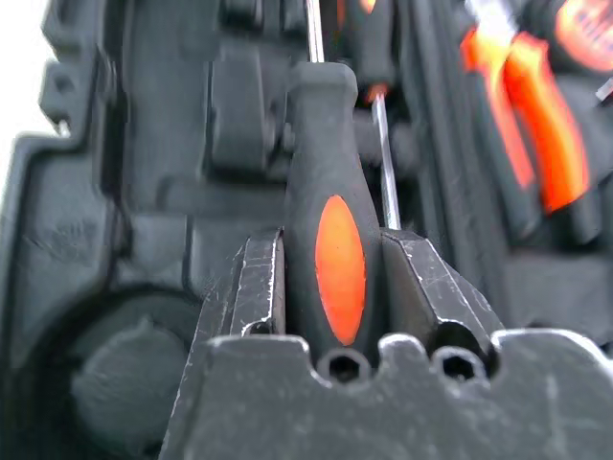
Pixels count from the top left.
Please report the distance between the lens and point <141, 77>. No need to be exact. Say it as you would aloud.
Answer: fourteen centimetres
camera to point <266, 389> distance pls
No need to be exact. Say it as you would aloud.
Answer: four centimetres
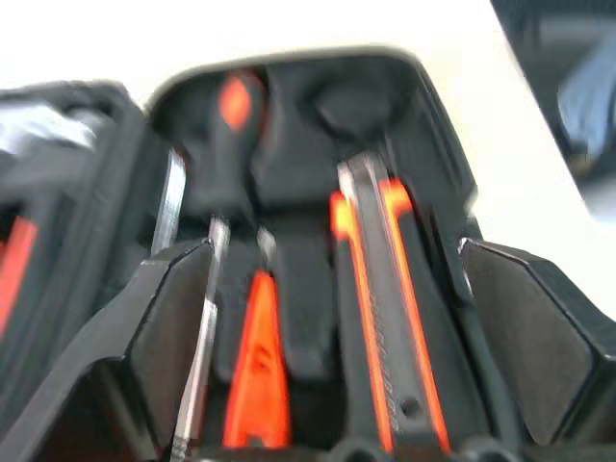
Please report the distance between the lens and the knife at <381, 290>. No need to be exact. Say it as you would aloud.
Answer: twelve centimetres
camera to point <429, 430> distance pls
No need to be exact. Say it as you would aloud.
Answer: ten centimetres
